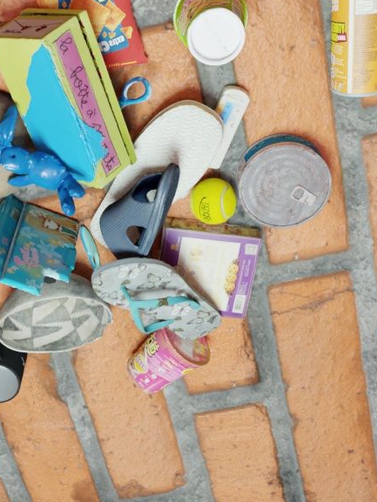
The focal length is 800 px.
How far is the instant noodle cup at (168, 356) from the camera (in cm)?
126.0
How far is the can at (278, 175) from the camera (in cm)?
113.7
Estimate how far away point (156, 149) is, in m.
1.109
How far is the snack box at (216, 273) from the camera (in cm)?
120.8
